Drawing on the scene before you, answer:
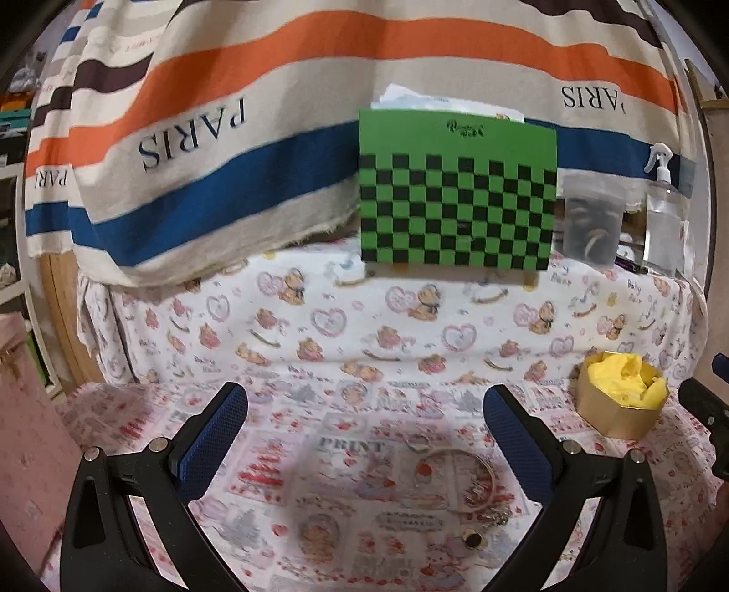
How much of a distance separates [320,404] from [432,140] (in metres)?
0.261

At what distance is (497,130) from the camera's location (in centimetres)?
17.6

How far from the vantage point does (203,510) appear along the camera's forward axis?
140mm

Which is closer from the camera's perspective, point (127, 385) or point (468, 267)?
point (468, 267)

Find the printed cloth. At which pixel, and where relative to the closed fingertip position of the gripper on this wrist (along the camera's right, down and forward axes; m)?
(319,524), offset (-0.028, 0.110, 0.010)

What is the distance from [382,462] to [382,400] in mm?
81

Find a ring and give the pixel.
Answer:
(473, 540)

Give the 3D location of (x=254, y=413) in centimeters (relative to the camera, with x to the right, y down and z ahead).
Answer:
(-10.9, 11.0, 25.2)

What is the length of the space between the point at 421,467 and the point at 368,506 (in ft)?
0.177

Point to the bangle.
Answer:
(460,478)

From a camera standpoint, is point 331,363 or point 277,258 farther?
point 331,363

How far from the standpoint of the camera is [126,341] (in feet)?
1.098

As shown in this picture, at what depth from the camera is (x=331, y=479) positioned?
0.582 feet

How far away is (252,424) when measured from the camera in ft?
0.773

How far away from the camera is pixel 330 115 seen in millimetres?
233

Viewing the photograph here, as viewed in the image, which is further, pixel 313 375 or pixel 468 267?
pixel 313 375

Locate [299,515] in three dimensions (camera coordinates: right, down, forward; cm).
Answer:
(-4.3, 14.4, 14.7)

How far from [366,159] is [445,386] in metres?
0.240

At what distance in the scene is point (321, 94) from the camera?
21.6 centimetres

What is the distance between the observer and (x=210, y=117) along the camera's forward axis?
20.4 centimetres
